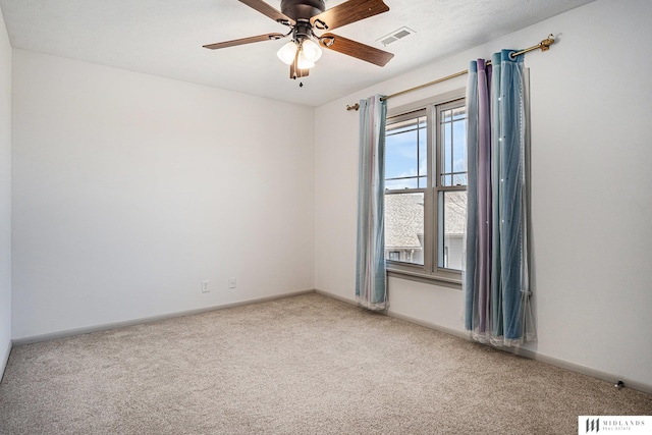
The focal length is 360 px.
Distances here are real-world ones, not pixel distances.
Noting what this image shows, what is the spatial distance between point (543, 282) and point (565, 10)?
2000 millimetres

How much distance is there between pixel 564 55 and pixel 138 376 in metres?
3.86

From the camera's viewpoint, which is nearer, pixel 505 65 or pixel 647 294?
pixel 647 294

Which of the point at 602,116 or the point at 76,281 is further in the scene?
the point at 76,281

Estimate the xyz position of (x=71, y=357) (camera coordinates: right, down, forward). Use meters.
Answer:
(-2.04, 1.12, 2.89)

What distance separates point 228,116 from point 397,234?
8.10 feet

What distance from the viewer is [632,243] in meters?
2.34

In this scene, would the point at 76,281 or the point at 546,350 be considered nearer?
the point at 546,350

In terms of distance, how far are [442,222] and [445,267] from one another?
446 millimetres

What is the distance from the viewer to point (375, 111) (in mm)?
4023

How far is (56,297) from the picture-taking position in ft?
10.9

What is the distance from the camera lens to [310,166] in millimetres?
5129

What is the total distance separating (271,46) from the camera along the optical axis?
3.15m

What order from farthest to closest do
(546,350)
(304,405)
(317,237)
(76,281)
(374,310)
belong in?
(317,237) → (374,310) → (76,281) → (546,350) → (304,405)

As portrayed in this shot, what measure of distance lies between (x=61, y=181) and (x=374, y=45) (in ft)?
10.2

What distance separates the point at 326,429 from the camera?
1931 mm

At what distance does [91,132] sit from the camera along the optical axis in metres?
3.47

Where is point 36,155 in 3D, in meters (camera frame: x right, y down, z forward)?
(-2.59, -0.56, 3.22)

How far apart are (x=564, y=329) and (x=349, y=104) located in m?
3.28

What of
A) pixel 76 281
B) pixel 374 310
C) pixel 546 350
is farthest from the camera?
pixel 374 310

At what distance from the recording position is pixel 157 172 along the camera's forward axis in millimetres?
3859

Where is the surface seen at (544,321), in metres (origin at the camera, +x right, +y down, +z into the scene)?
(1.67, 0.80, 2.75)

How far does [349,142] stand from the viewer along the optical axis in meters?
4.55
